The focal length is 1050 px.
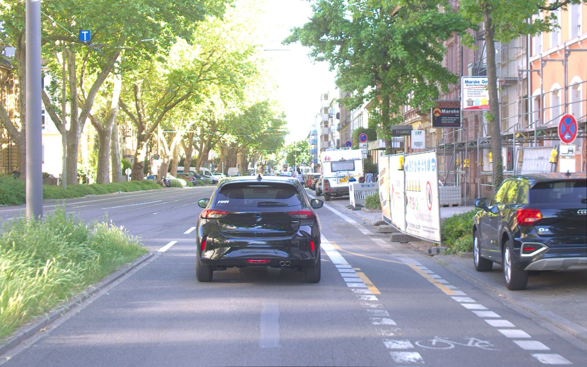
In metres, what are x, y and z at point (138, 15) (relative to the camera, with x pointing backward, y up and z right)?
(-50.08, 7.79, -7.30)

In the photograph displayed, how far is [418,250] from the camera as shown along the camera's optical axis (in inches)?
836

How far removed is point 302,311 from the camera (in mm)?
11574

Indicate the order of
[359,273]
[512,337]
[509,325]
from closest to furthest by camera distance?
[512,337] < [509,325] < [359,273]

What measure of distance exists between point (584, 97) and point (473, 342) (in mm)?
22440

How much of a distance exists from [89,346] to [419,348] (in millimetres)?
2885

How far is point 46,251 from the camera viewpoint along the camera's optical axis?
12629 mm

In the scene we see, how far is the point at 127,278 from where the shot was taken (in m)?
14.6

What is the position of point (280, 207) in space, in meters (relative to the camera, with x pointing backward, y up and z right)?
(-13.51, -0.36, -0.14)

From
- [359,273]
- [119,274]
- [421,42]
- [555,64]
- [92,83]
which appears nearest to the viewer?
[119,274]

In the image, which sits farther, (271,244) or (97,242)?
(97,242)

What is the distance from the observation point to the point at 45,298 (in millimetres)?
10726

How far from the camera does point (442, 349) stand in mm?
9286

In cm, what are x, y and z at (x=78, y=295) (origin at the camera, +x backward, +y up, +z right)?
(-1173, -129, -238)

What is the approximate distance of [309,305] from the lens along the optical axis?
39.6 ft

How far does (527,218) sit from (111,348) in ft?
20.8

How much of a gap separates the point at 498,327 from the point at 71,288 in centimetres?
482

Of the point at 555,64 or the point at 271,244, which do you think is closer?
the point at 271,244

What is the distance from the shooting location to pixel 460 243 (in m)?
20.1

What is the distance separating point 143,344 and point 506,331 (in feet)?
11.9

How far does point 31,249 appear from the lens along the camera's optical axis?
41.2 feet

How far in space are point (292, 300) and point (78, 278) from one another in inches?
100

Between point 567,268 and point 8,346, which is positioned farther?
point 567,268
